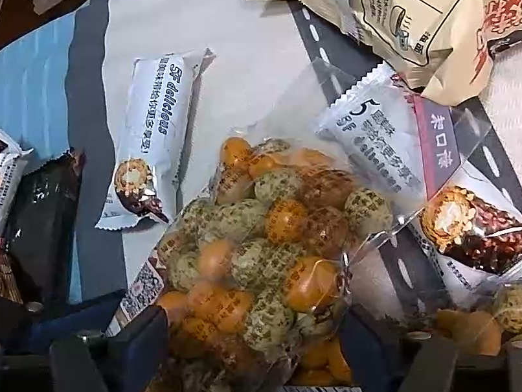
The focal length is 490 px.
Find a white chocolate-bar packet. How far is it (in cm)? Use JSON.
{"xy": [143, 188], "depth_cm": 22.7}
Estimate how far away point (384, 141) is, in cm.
17.3
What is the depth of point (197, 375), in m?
0.152
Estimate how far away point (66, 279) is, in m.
0.252
